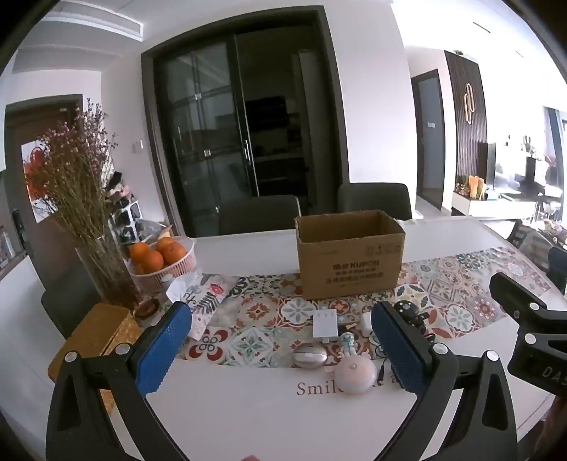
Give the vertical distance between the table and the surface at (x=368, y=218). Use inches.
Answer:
5.4 inches
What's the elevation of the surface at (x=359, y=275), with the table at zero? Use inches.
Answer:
2.5 inches
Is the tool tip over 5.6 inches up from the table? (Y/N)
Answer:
Y
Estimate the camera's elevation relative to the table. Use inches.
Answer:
14.0 inches
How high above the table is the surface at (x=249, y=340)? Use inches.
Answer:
0.0 inches
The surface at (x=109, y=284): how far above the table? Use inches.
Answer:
4.7 inches
